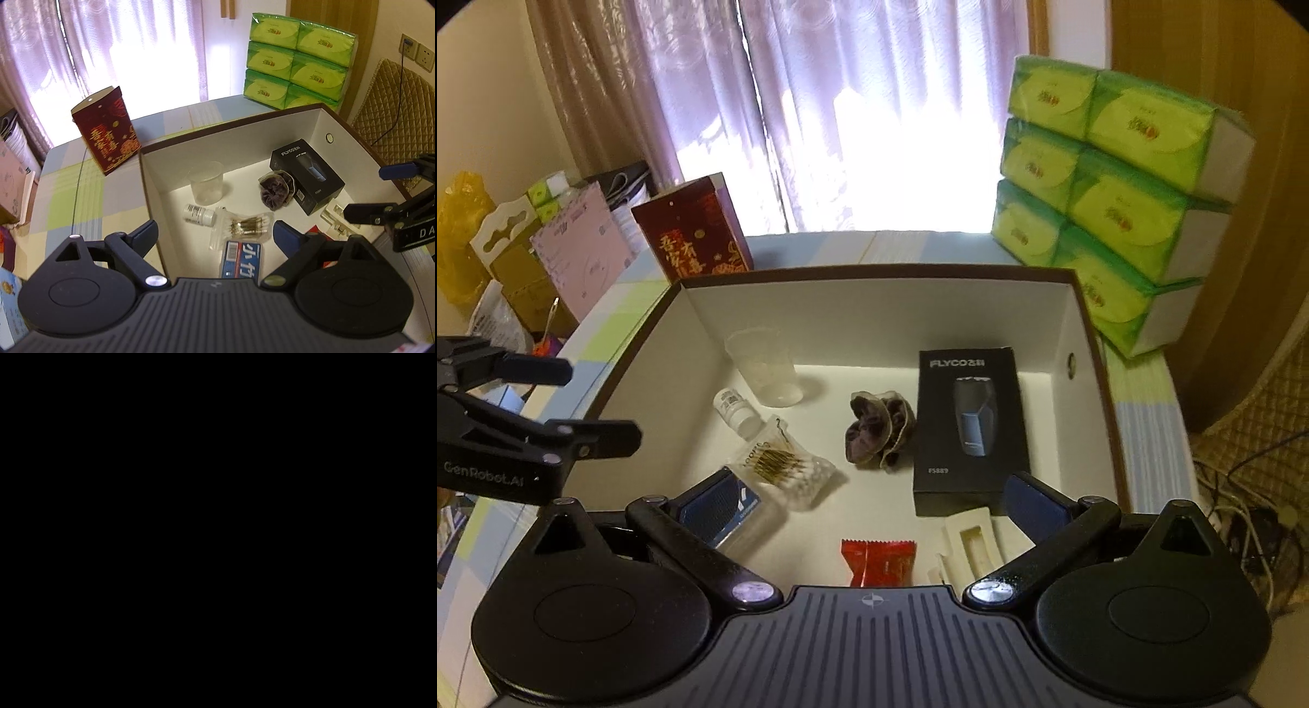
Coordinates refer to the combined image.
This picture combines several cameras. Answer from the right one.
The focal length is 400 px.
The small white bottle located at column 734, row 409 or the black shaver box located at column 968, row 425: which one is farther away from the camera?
The small white bottle sits farther back.
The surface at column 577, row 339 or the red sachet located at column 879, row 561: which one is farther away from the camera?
The surface at column 577, row 339 sits farther back.
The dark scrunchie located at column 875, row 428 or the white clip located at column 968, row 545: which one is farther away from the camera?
The dark scrunchie sits farther back.
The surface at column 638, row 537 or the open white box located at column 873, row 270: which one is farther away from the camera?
The open white box located at column 873, row 270 sits farther back.
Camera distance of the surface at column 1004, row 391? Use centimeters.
About 28.4 centimeters from the camera.
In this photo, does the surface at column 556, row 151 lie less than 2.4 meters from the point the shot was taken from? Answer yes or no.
yes
